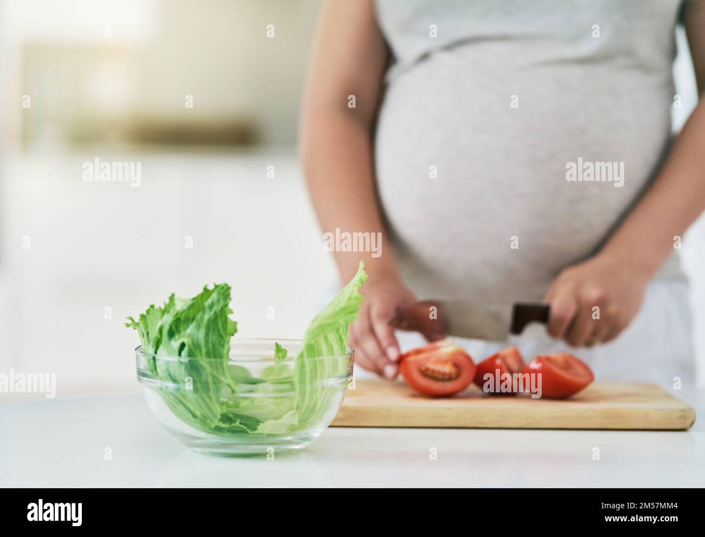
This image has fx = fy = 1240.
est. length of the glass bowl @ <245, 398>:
14.7 centimeters
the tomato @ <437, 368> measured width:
7.1 centimeters
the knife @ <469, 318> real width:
4.0 centimeters
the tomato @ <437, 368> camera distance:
116.9 centimeters
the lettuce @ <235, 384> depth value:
90.6 centimeters
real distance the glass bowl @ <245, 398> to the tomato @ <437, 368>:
30.3 centimeters
